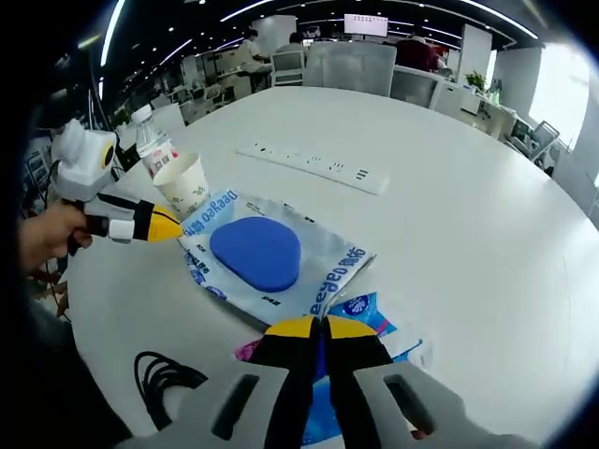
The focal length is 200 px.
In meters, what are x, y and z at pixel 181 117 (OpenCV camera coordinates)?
(-1.386, -1.133, 1.441)

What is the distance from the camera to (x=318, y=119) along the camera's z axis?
0.46 meters

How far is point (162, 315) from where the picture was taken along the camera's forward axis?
165 mm

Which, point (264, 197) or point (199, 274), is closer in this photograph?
point (199, 274)

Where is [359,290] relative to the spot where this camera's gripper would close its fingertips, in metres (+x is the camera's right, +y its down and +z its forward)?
(0.032, 0.007, 0.060)

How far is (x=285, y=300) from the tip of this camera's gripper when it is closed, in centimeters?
5.3

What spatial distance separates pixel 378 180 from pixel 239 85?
4.19 meters

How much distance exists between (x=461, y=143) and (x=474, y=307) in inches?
18.70

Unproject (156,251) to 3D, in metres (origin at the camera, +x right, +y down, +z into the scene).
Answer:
(-0.237, 0.035, 0.223)

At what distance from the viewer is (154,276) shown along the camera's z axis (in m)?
0.20

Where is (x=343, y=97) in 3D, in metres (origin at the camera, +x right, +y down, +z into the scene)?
(0.104, -0.491, 0.627)

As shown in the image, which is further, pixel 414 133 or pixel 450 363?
pixel 414 133

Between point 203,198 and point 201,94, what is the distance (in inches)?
175.77

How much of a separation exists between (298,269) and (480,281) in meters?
0.22

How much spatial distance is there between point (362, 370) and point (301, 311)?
0.10 m

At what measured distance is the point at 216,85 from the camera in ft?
9.43

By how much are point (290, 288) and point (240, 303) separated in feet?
0.18

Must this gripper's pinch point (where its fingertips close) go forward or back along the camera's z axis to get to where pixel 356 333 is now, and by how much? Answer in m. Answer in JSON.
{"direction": "back", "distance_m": 0.041}

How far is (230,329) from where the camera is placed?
0.16 m

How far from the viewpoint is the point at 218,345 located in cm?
15.2

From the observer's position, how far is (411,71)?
26.69 inches

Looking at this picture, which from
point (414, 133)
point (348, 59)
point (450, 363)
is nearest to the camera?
point (450, 363)

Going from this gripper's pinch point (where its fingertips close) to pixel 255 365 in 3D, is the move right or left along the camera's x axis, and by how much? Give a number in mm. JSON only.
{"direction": "left", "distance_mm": 35}

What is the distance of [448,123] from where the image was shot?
0.51 metres

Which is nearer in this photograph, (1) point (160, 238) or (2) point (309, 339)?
(2) point (309, 339)

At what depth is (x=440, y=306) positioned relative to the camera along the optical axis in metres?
0.17

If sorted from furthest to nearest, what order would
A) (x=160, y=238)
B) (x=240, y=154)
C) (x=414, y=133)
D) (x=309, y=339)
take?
1. (x=414, y=133)
2. (x=240, y=154)
3. (x=160, y=238)
4. (x=309, y=339)
